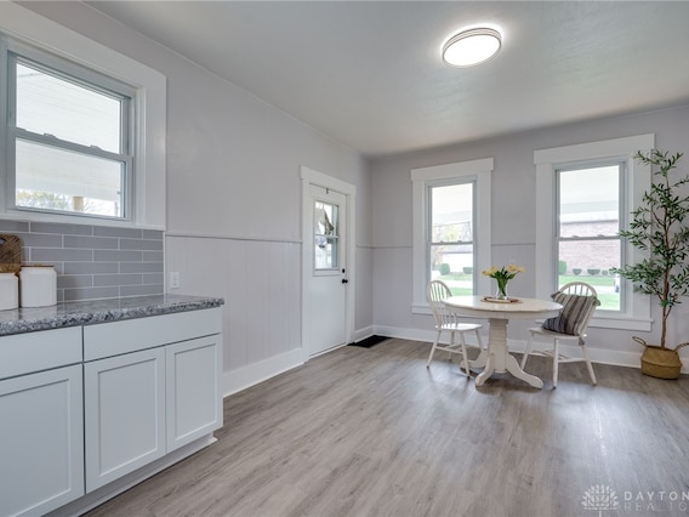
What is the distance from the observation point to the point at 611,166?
13.0ft

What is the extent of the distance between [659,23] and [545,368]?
3.00 m

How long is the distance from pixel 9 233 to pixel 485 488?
2755 millimetres

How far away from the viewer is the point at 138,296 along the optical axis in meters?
2.12

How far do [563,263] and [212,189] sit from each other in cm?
398

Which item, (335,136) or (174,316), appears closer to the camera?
(174,316)

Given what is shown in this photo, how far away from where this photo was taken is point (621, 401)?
2.86 meters

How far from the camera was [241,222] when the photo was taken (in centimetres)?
301

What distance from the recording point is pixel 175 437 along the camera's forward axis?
1807 mm

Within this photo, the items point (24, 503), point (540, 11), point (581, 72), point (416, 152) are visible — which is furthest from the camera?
point (416, 152)

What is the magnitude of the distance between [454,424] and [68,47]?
3389 millimetres

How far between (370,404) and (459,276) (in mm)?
2551

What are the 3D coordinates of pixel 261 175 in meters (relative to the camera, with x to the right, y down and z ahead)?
(-0.81, -0.80, 3.22)

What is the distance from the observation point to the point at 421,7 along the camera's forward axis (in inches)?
80.8

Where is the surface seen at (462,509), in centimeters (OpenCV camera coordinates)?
(54, 116, 159)

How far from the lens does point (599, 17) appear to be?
2.19 meters

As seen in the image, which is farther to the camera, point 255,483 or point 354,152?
point 354,152

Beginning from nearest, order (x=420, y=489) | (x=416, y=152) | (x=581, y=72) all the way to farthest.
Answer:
(x=420, y=489) → (x=581, y=72) → (x=416, y=152)

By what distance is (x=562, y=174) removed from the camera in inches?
164

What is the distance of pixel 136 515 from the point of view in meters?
1.49

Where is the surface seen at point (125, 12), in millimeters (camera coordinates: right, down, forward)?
(-1368, -1529, 2035)

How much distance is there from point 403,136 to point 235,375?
10.9ft

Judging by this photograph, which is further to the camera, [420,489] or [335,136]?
[335,136]
